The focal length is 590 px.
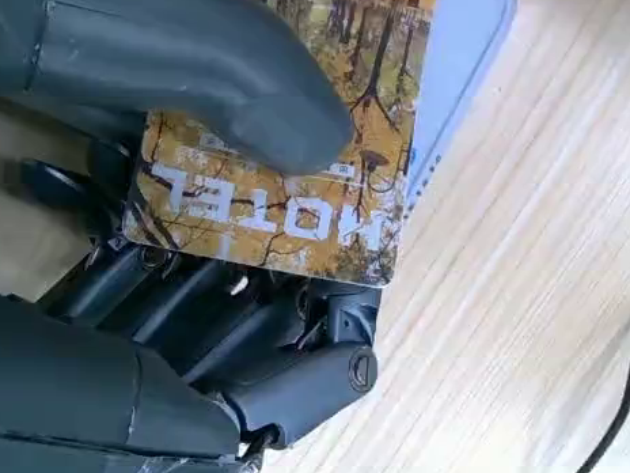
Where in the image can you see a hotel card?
(276, 224)

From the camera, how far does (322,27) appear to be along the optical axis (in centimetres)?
13.0

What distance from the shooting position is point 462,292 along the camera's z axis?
0.245 meters

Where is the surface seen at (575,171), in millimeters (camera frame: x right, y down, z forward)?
(111, -28, 248)

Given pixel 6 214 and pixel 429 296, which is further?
pixel 429 296

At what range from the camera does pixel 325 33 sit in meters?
0.130

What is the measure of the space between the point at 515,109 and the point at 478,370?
11.6 cm

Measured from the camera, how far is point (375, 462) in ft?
0.840

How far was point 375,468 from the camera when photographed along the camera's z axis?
257 mm

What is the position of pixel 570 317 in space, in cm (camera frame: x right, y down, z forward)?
(12.2, 3.8, 27.6)

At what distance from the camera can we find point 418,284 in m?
0.234

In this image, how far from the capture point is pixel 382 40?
0.435 ft

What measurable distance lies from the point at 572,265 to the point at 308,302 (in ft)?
0.576

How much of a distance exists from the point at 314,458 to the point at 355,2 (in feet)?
0.593

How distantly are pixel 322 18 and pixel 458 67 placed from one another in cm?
9.0

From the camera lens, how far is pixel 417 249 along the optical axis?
0.228m

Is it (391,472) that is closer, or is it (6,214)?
(6,214)
